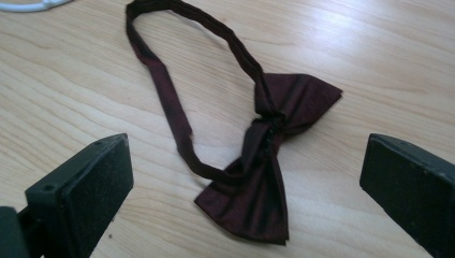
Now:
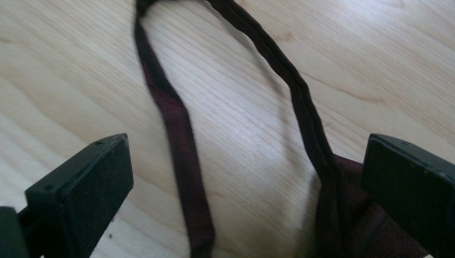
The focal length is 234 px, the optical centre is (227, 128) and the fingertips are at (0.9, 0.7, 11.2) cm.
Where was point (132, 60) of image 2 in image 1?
[127, 46]
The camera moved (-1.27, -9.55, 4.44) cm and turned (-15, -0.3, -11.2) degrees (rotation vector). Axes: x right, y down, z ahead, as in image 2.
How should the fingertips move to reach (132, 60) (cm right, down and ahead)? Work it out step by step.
Same point in image 1: (127, 46)
Lens distortion: small
Corrected for the turn = (127, 46) rotated by (15, 0.3, 11.2) degrees = (140, -53)
Parallax in y = -53 − 60 = -113 px
Pixels from centre = -53 − 128 = -181 px
Depth = (focal length × move down − pixels from centre × move ahead) ÷ parallax = (234 × (-9.55) − (-181) × 4.44) ÷ (-113) = (-2234.7 − (-803.64)) ÷ (-113) = -1431.06 ÷ (-113) = 12.7 cm
Right of the camera = (x − centre x) × depth ÷ focal length = (132 − 227) × 12.7 ÷ 234 = -5.2 cm
Down from the camera = (y − centre y) × depth ÷ focal length = (60 − 128) × 12.7 ÷ 234 = -3.7 cm
Offset = (right, down, depth) − fingertips = (-5.2, -3.7, 12.7) − (0.9, 0.7, 11.2) = (-6.1, -4.4, 1.5) cm
Would closing now pinch that exact spot? no
